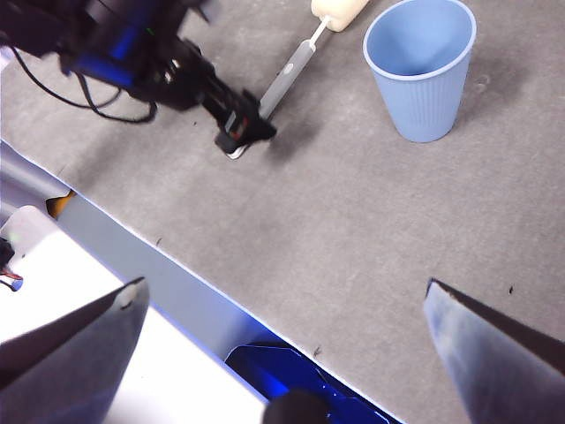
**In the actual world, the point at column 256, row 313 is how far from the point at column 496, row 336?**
30.0 cm

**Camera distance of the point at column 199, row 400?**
36.2 cm

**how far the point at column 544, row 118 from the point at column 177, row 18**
32.4 cm

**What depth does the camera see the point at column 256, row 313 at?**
37.6 cm

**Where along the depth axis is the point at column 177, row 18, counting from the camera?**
31.1 cm

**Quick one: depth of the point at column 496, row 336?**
9.5 cm

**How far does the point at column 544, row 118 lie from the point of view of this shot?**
35.5 cm

